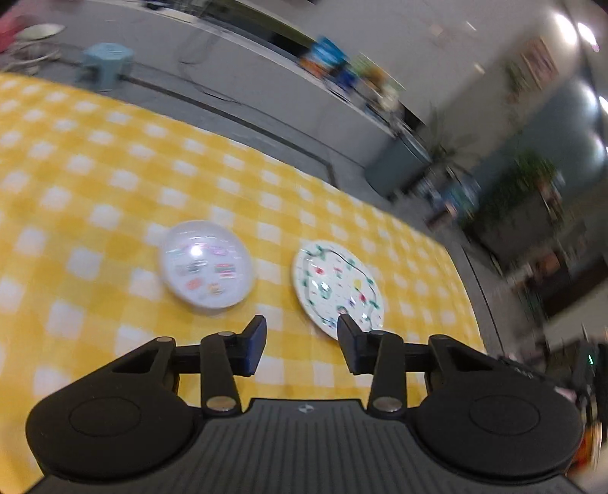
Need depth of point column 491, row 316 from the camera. 194.8 cm.
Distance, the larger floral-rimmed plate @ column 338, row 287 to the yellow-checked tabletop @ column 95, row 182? 31.8 cm.
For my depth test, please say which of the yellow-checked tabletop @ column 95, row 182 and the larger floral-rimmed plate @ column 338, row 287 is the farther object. The larger floral-rimmed plate.
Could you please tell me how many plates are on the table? There are two plates on the table.
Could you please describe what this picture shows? A black two-fingered gripper is held over a table with a yellow and white checked covering, where two decorated plates lie, with a blurry, cluttered room behind.
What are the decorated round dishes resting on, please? A yellow and white checked tablecloth
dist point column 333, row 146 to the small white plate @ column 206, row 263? 161.7 cm.
